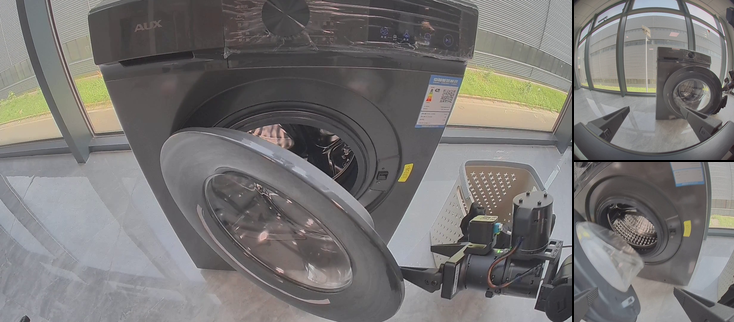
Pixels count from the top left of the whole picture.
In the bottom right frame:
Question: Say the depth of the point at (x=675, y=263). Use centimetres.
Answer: About 37.6 centimetres from the camera.

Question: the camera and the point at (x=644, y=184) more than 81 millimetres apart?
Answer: Yes

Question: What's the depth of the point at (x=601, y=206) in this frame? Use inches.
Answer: Roughly 10.1 inches from the viewpoint.

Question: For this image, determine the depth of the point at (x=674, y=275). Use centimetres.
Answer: Estimated at 45.8 centimetres.

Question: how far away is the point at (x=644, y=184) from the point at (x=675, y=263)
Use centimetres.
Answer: About 33.4 centimetres apart.

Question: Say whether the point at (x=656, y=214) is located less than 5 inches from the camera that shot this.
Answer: No

